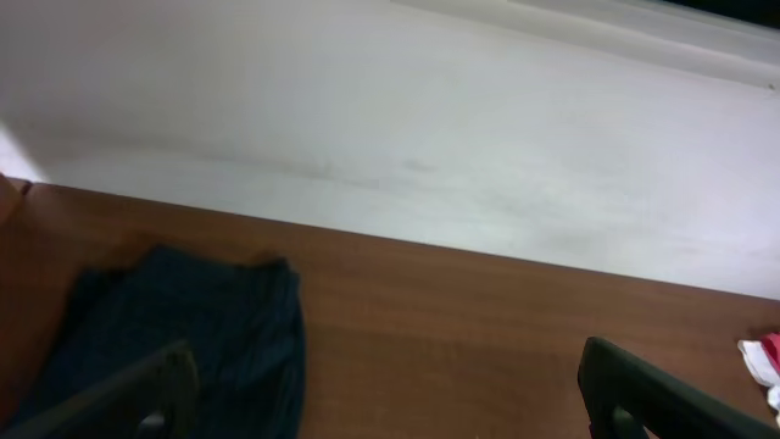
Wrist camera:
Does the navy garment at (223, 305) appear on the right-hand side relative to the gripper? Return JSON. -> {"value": false}
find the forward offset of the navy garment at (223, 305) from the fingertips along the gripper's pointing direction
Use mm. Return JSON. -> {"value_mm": 319}
